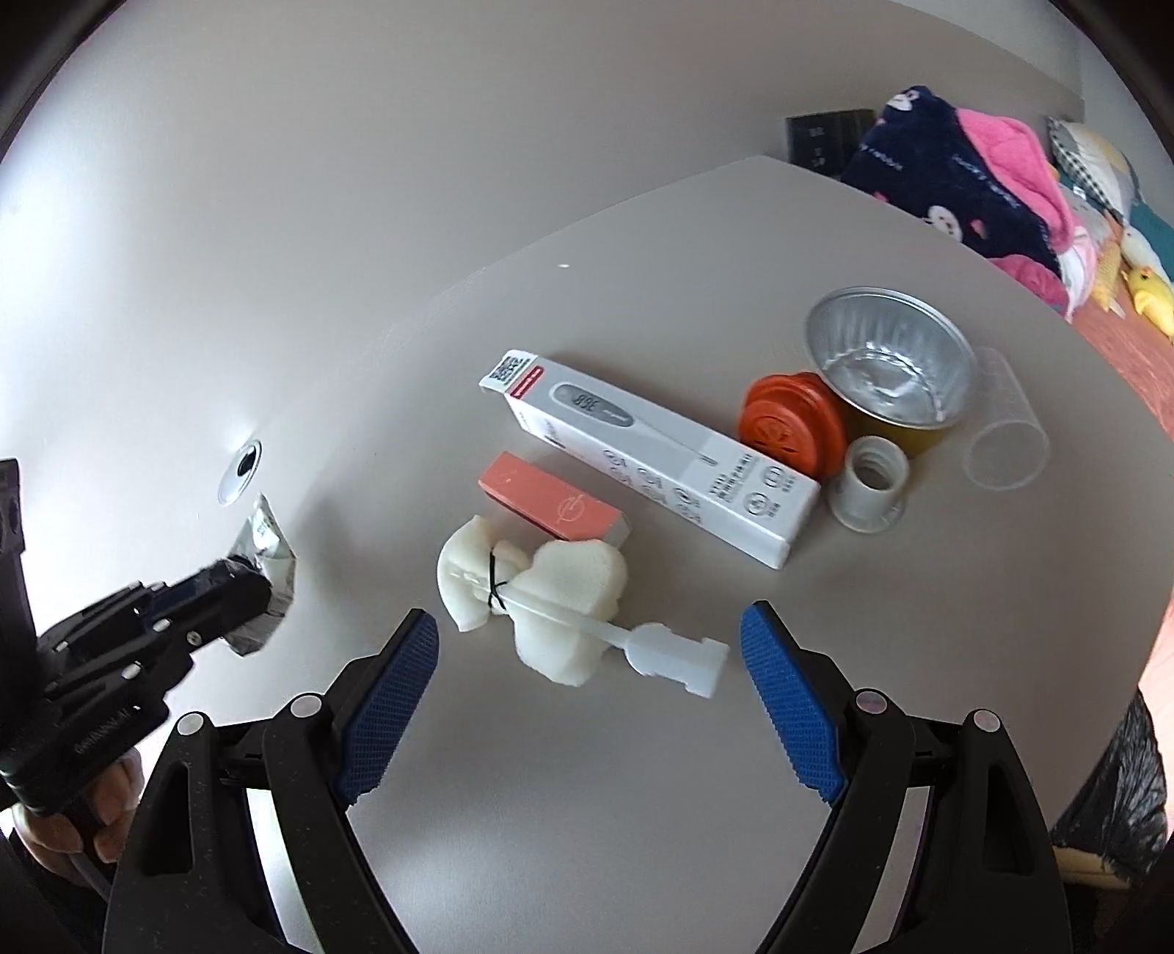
1. How far should the jaws open to grab the coral-pink flat box in centimeters? Roughly is fine.
2 centimeters.
2. Give the depth of the long white thermometer carton relative to the camera. Measure in centimeters. Roughly is fine.
16 centimeters.
3. Which one's nearer, the coral-pink flat box or the white plastic stick?
The white plastic stick.
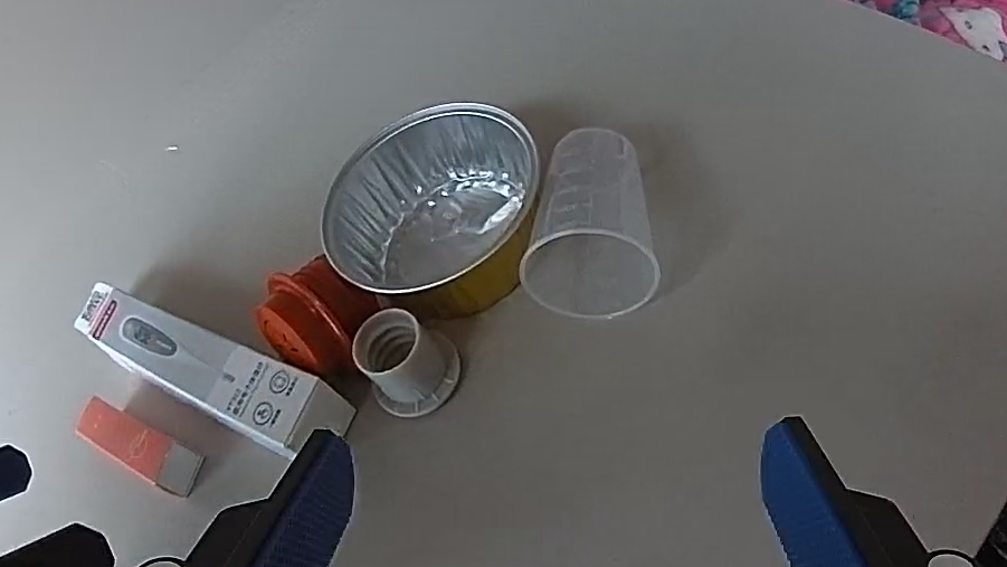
4. Give the depth of the foil bowl relative to the camera. Measure in centimeters. Roughly is fine.
28 centimeters.
